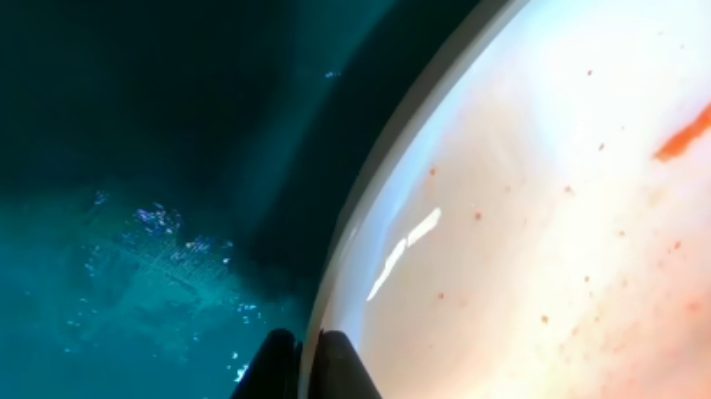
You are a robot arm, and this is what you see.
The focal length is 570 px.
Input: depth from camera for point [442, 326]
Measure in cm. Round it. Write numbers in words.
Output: Eleven centimetres
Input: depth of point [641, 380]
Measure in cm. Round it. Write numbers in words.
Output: Thirteen centimetres
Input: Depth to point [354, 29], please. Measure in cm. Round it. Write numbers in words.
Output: Eight centimetres
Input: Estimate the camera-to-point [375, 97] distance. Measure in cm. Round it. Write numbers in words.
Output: Eight centimetres
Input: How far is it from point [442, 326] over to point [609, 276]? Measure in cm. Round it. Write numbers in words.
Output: Three centimetres
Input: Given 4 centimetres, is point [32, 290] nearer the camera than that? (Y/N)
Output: N
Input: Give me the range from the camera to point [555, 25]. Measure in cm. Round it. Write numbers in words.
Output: Eight centimetres
